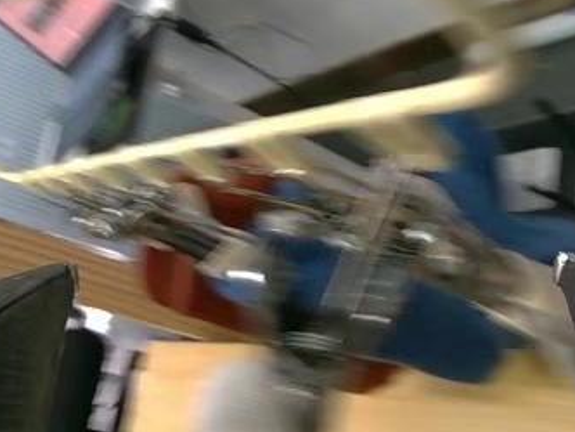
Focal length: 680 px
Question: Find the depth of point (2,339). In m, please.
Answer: approximately 0.076m

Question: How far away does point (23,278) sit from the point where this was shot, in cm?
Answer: approximately 9.1cm

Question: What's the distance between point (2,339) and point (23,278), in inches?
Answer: approximately 0.6in

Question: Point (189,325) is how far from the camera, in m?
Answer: approximately 0.638m

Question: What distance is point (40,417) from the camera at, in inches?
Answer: approximately 3.6in

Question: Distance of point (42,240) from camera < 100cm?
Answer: yep

